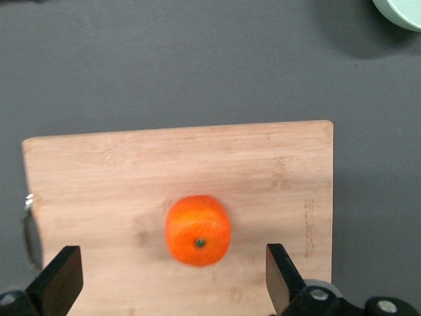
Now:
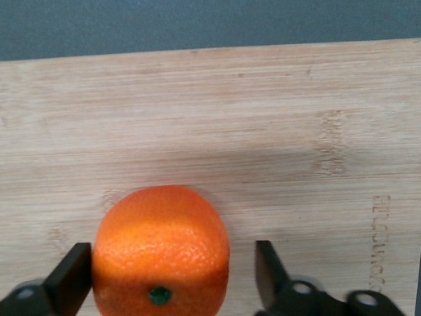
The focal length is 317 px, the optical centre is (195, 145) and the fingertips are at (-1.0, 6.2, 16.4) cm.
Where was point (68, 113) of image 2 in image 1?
[147, 158]
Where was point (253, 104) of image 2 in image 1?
[241, 153]
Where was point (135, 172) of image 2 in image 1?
[181, 188]
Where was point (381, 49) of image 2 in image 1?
[303, 127]
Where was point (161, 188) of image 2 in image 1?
[196, 196]
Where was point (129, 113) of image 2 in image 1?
[179, 158]
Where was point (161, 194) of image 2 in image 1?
[197, 199]
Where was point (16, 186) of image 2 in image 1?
[118, 196]
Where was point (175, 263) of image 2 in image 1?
[207, 229]
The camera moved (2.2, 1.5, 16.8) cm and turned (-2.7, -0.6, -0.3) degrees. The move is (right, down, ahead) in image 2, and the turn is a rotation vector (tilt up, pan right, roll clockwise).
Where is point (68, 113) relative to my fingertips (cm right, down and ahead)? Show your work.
In image 1: (147, 158)
Lens distortion: small
Without the rotation = (147, 158) rotated by (2.7, 0.6, 0.3) degrees = (150, 143)
Parallax in x = 150 - 68 = 82 px
Pixels from centre = 150 - 195 = -45 px
Depth = (focal length * move right - pixels from centre * move ahead) / parallax = (317 * 2.2 - (-45) * 16.8) / 82 = (697.4 - (-756)) / 82 = 1453.4 / 82 = 17.7 cm
Right of the camera = (x - centre x) * depth / focal length = (68 - 195) * 17.7 / 317 = -7.1 cm
Down from the camera = (y - centre y) * depth / focal length = (113 - 145) * 17.7 / 317 = -1.8 cm
From the fingertips = (right, down, depth) - fingertips = (-7.1, -1.8, 17.7) - (-1.0, 6.2, 16.4) = (-6.1, -8.0, 1.3) cm
Would the fingertips close on that exact spot? no
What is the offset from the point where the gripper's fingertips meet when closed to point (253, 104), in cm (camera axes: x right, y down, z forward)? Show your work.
In image 1: (241, 153)
Lens distortion: small
Without the rotation = (241, 153) rotated by (2.7, 0.6, 0.3) degrees = (244, 138)
Parallax in y = 138 - 104 = 34 px
Pixels from centre = 138 - 145 = -7 px
Depth = (focal length * move down - pixels from centre * move ahead) / parallax = (317 * 1.5 - (-7) * 16.8) / 34 = (475.5 - (-117.6)) / 34 = 593.1 / 34 = 17.4 cm
Right of the camera = (x - centre x) * depth / focal length = (253 - 195) * 17.4 / 317 = 3.2 cm
Down from the camera = (y - centre y) * depth / focal length = (104 - 145) * 17.4 / 317 = -2.3 cm
From the fingertips = (right, down, depth) - fingertips = (3.2, -2.3, 17.4) - (-1.0, 6.2, 16.4) = (4.2, -8.5, 1.0) cm
Would the fingertips close on that exact spot? no
